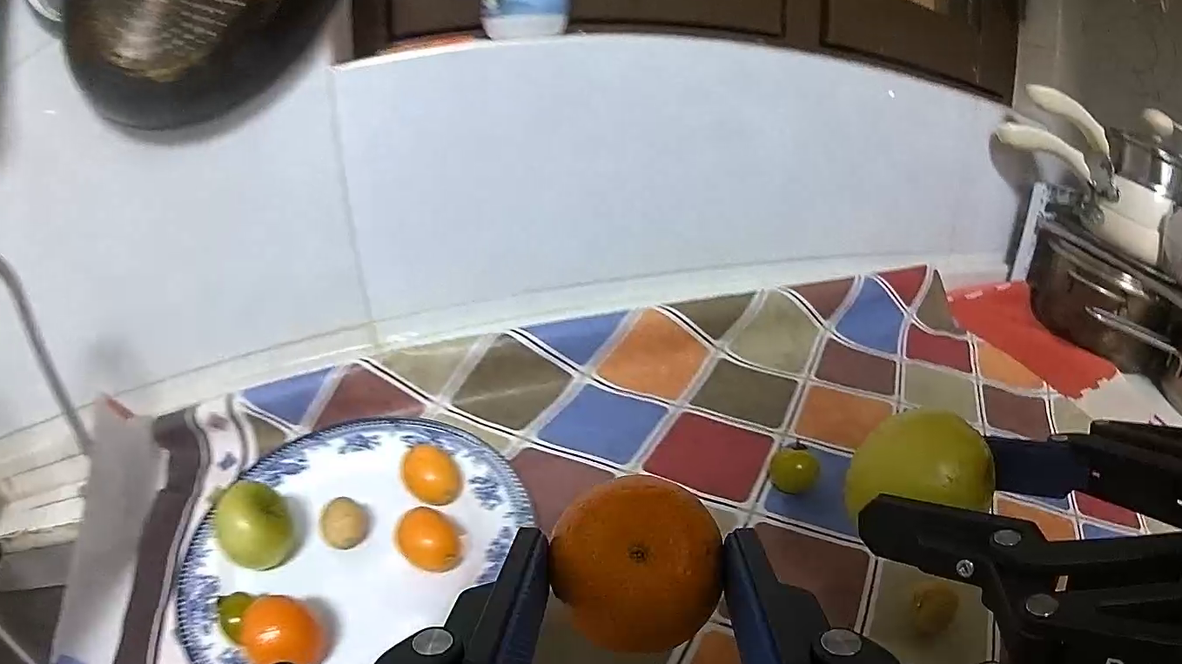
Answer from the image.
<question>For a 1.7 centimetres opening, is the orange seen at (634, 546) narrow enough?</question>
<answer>no</answer>
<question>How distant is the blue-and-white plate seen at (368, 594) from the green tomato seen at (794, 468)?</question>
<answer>Straight line: 23.8 centimetres.</answer>
